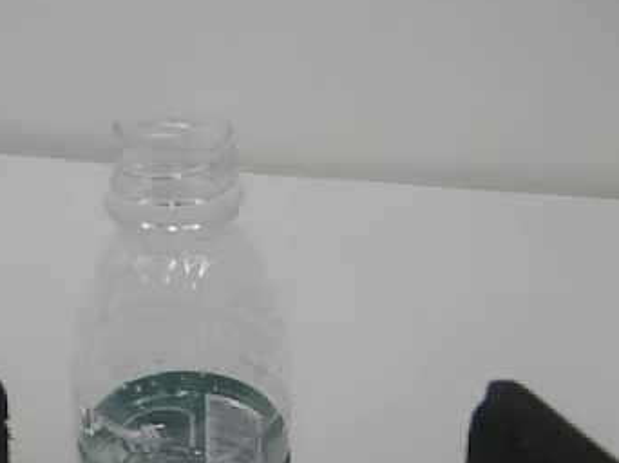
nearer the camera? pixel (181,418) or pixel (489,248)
Pixel (181,418), I think.
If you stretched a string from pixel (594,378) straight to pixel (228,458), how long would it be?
Best guess: 23.4 cm.
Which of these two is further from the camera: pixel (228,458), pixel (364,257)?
That's pixel (364,257).
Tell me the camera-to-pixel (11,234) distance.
Somewhere near 48.7 cm.
